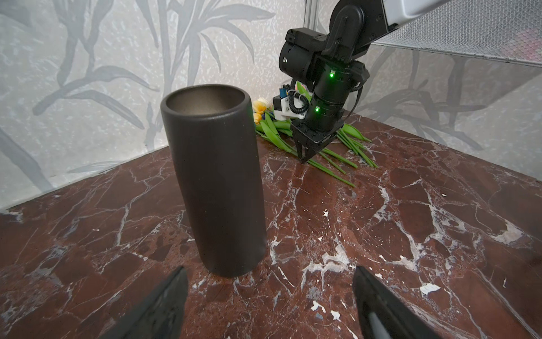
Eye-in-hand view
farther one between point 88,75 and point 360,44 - point 88,75
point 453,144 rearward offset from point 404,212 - 7.5 inches
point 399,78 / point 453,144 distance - 9.0 inches
